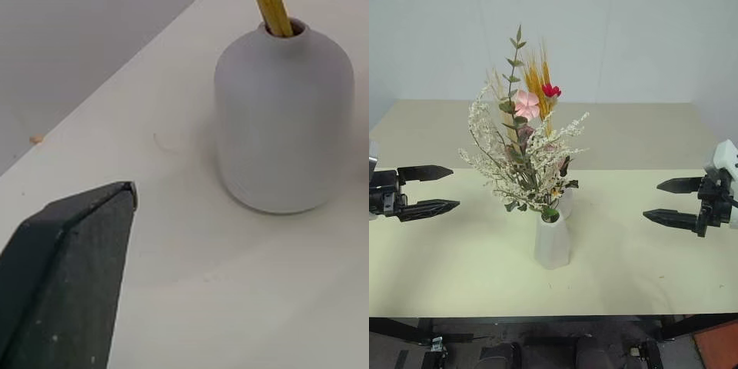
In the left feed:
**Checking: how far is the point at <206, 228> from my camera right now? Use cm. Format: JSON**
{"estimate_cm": 29.9}

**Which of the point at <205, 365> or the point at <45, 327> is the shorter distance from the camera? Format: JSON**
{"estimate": "point at <45, 327>"}

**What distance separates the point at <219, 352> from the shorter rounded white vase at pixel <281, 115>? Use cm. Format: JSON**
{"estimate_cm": 10.0}

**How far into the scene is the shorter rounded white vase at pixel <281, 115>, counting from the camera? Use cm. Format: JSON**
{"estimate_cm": 24.8}

